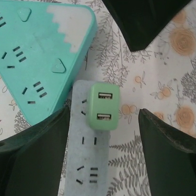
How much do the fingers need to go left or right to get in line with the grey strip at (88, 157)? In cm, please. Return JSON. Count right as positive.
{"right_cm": -1.6}
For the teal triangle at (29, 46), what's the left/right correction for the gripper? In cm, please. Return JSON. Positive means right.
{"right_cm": -7.6}
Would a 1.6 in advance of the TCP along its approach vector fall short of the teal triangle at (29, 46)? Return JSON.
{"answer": true}
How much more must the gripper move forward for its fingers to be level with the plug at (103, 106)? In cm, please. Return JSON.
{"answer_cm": 0.9}
